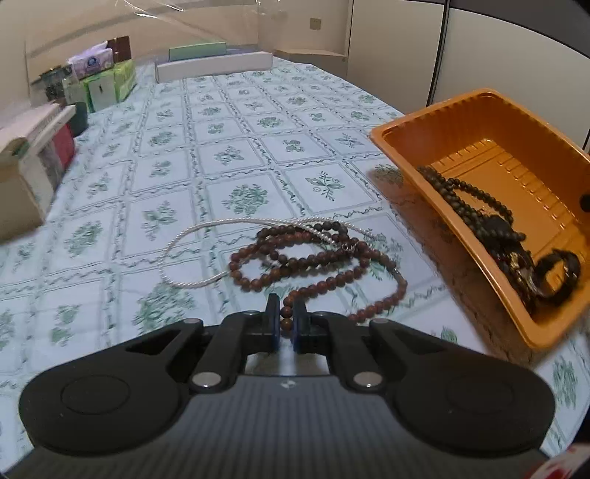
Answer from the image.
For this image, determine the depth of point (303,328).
10.0 centimetres
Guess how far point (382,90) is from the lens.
155.1 centimetres
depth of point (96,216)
24.0 centimetres
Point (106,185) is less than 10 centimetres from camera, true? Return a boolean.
false
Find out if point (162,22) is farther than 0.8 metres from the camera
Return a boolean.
true
